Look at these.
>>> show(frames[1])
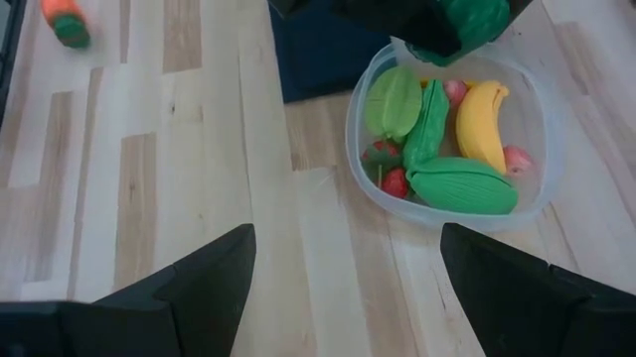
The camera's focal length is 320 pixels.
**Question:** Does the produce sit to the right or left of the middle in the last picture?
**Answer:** Right.

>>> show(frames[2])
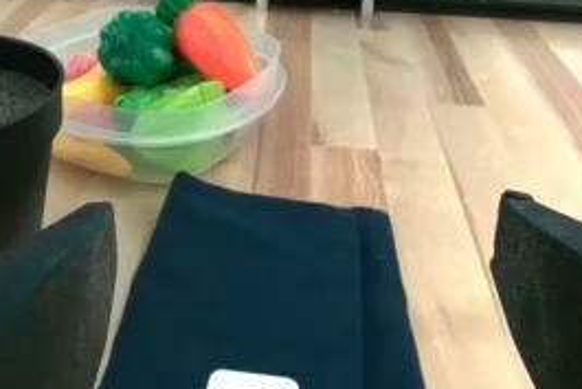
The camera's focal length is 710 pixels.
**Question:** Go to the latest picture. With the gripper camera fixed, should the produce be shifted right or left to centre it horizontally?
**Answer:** Right.

